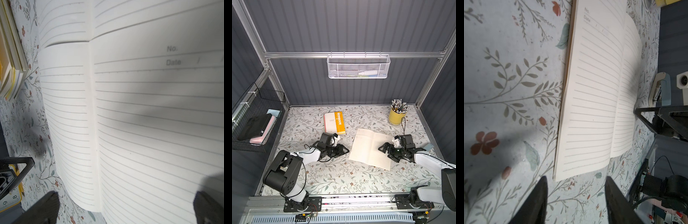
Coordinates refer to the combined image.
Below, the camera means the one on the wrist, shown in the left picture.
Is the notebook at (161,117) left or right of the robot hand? Right.
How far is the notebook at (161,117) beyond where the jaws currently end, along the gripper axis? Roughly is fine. 4 cm.
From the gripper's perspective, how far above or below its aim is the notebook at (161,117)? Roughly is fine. Up: 4 cm.
